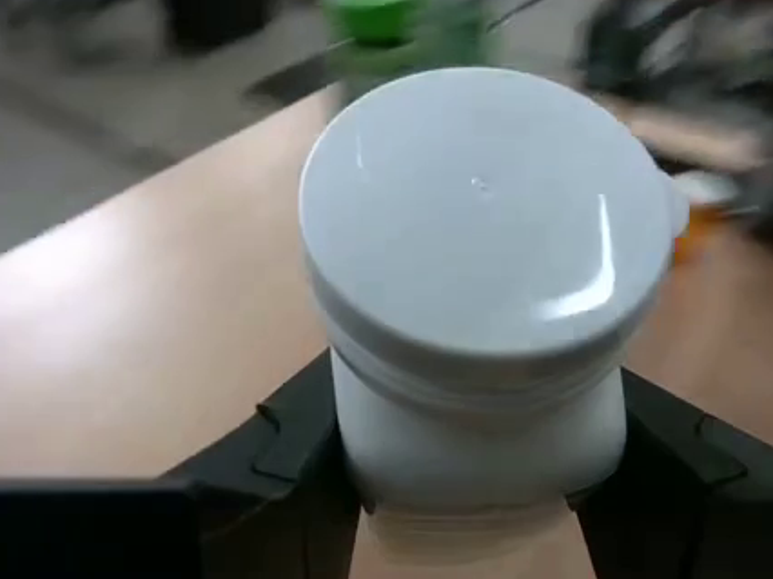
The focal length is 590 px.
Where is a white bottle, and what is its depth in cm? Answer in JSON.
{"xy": [496, 211], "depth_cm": 6.3}
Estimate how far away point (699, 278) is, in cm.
50.6
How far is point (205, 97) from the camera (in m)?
2.74
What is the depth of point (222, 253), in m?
0.29
